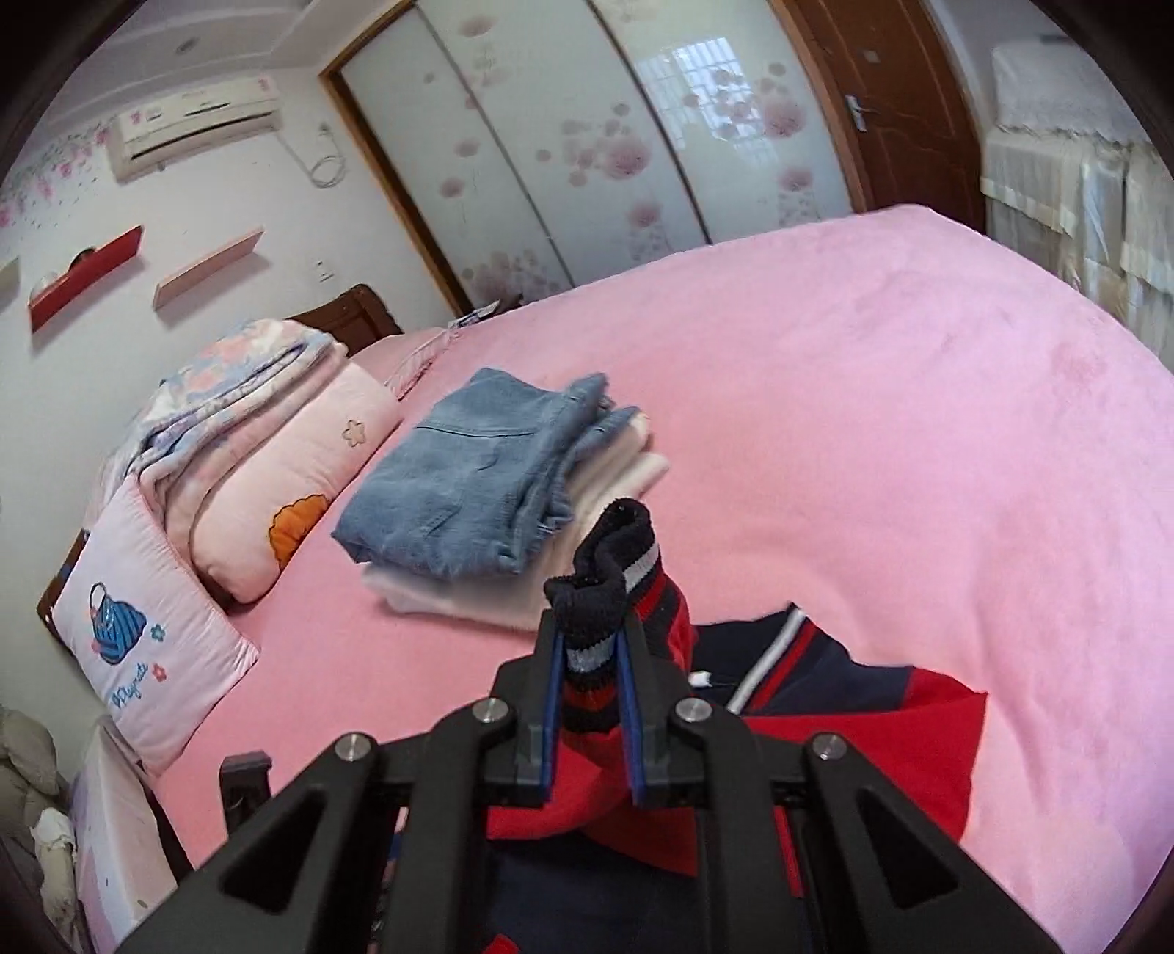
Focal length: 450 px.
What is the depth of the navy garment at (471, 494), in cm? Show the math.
Actual span ≈ 25.4 cm
Opposite edges: (401, 567), (587, 376)
Span in pixels = sqrt((587 - 401)^2 + (567 - 376)^2) = 267 px
Depth = focal length * actual span / span in pixels = 450 * 25.4 / 267 = 42.8 cm
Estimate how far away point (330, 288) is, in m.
1.535
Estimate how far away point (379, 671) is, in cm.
41.2
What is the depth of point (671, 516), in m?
0.404
